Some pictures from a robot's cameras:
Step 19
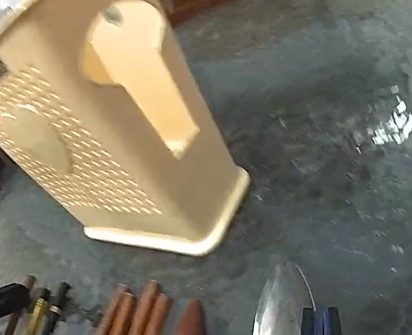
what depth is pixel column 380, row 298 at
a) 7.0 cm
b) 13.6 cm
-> b) 13.6 cm
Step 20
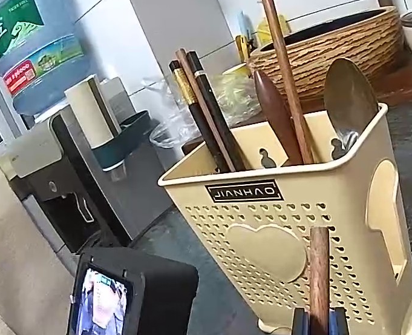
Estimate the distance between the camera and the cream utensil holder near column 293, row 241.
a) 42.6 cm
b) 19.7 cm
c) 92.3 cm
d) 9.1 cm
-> b) 19.7 cm
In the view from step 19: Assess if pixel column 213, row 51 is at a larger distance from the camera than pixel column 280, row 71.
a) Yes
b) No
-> a) Yes
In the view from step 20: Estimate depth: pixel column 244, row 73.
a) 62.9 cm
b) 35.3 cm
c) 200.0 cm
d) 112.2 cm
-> d) 112.2 cm
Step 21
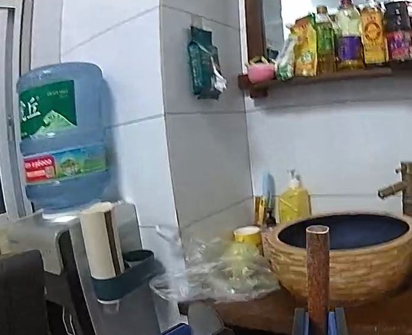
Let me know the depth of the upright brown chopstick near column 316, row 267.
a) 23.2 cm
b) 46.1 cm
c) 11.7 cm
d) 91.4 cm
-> c) 11.7 cm
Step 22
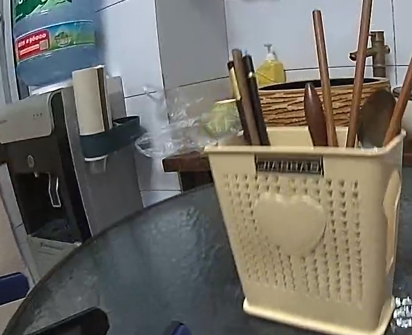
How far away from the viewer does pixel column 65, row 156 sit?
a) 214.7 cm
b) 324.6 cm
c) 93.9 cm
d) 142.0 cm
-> c) 93.9 cm
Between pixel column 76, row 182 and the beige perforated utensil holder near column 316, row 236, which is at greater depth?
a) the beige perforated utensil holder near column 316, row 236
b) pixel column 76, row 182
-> b) pixel column 76, row 182
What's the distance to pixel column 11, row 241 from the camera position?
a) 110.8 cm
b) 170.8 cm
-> a) 110.8 cm
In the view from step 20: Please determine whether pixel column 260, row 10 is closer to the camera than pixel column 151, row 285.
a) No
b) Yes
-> a) No
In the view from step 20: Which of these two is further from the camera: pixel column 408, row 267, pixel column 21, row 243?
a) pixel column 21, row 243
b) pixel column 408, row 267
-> a) pixel column 21, row 243
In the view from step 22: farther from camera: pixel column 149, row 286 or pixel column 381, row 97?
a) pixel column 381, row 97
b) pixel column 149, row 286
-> b) pixel column 149, row 286
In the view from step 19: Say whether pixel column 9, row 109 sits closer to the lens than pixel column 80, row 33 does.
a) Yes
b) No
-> b) No
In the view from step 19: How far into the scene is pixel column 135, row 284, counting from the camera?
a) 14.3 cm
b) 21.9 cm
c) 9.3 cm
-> b) 21.9 cm
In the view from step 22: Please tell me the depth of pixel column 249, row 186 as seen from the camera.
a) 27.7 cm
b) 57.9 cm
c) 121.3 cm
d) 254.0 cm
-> a) 27.7 cm
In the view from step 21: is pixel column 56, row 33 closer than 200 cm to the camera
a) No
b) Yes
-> b) Yes
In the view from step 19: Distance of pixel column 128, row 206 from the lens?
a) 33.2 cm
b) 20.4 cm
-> b) 20.4 cm
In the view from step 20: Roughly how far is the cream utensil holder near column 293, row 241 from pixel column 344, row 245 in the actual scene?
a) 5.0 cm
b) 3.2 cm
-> b) 3.2 cm
